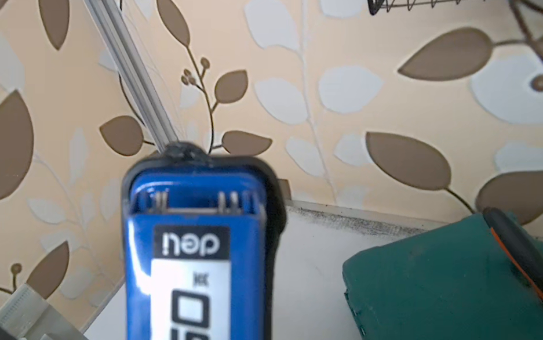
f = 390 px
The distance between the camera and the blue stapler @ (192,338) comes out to 7.9 centimeters.
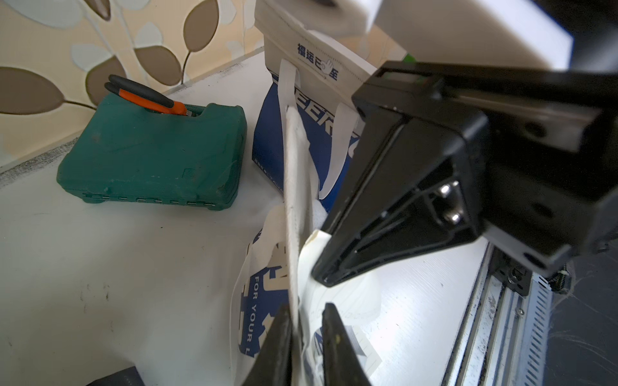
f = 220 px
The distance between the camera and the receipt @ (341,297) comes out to 15.0 centimeters.
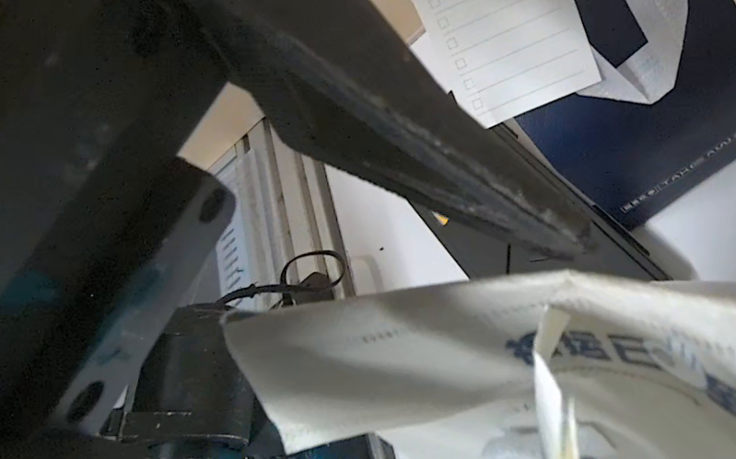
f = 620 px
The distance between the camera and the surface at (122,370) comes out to 13.9 centimeters.
